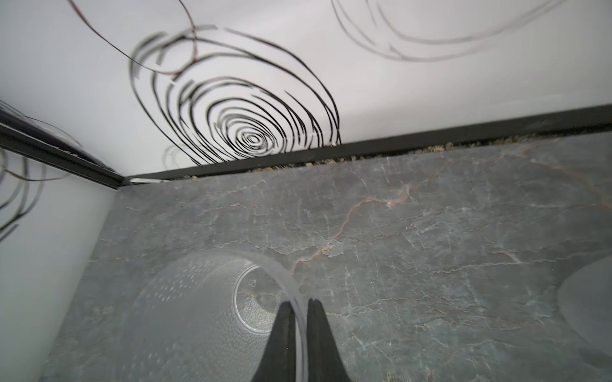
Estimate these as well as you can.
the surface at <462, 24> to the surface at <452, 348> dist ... 0.268 m
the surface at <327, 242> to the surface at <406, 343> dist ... 0.121 m
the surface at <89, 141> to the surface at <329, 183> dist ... 0.514 m
